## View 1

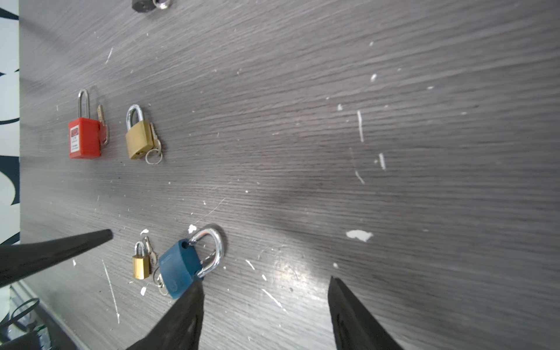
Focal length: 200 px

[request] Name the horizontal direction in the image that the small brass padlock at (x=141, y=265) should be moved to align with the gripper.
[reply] Right
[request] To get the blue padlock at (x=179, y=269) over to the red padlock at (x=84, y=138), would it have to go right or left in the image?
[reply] Left
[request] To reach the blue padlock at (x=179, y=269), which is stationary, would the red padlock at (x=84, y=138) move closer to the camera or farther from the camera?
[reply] Closer
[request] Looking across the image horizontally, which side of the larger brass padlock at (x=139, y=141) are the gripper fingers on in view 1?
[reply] Right
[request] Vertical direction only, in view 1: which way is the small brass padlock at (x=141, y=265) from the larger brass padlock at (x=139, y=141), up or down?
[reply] Down
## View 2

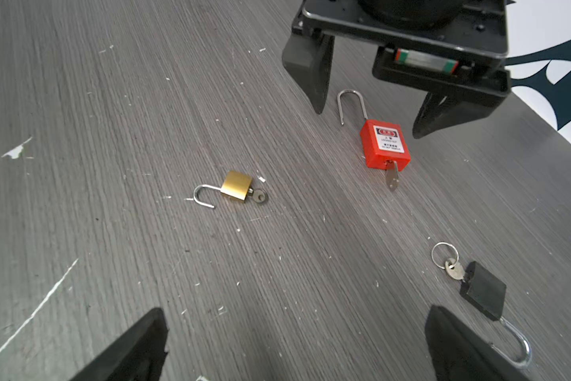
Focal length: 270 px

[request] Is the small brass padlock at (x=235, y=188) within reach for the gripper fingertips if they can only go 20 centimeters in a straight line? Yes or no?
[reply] Yes
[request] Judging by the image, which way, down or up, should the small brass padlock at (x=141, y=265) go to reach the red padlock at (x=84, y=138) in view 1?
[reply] Up
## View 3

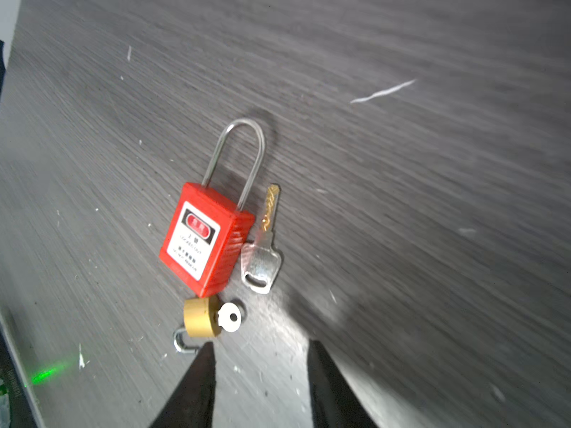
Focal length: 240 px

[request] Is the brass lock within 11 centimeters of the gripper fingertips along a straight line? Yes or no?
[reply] Yes
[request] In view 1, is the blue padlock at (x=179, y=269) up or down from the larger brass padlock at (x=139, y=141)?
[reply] Down
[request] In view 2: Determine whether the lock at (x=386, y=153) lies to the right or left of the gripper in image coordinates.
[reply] Right
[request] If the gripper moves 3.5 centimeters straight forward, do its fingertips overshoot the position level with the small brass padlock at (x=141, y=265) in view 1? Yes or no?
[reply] No
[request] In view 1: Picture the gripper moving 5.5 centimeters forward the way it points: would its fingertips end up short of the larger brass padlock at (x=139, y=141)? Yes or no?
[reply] Yes
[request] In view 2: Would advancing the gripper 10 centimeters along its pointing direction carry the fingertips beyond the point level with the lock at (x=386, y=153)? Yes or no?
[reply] No
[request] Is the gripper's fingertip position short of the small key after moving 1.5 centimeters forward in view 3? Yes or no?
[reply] Yes
